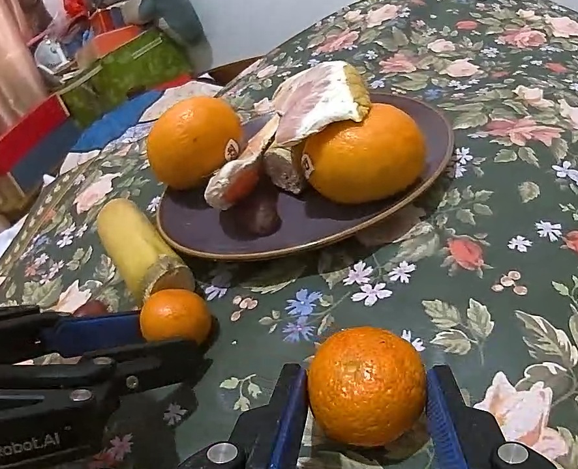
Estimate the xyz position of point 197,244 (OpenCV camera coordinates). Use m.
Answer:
(-0.051, 0.005, 0.223)

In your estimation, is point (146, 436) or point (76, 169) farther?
point (76, 169)

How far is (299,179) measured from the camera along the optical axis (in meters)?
0.230

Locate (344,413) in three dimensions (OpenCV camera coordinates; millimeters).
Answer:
(14, 48, 101)

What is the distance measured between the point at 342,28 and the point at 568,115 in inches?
15.25

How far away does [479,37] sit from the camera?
1.383 ft

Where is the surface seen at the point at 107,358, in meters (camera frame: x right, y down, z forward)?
(-0.066, 0.041, 0.129)

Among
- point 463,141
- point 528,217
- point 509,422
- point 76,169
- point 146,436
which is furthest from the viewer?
point 76,169

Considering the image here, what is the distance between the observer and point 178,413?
0.499 feet

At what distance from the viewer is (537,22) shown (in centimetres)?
41.2

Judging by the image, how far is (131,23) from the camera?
4.772 feet

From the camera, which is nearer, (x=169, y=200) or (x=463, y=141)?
(x=463, y=141)

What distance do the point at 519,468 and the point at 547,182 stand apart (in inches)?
7.08

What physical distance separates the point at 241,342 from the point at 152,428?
55mm

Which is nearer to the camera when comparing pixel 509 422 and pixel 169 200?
pixel 509 422

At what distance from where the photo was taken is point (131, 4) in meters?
1.413

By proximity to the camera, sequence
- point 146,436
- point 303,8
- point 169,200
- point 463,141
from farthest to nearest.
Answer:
point 303,8
point 169,200
point 463,141
point 146,436

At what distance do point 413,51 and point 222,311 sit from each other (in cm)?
39.6

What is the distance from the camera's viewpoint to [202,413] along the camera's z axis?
0.149 metres

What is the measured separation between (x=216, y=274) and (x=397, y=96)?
0.187 metres

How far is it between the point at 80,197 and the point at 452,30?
46.8cm

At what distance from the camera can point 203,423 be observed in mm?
145

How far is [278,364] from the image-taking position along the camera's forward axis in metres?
0.157
